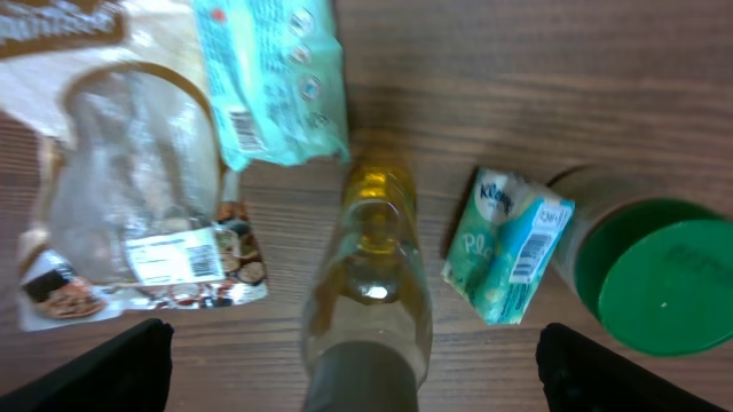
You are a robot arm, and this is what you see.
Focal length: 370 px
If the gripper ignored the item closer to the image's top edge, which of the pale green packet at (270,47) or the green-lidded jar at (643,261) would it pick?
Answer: The green-lidded jar.
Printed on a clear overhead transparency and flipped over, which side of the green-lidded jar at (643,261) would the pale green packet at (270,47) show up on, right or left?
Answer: Right.
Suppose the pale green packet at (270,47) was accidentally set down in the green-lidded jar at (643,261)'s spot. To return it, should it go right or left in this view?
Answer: Left.
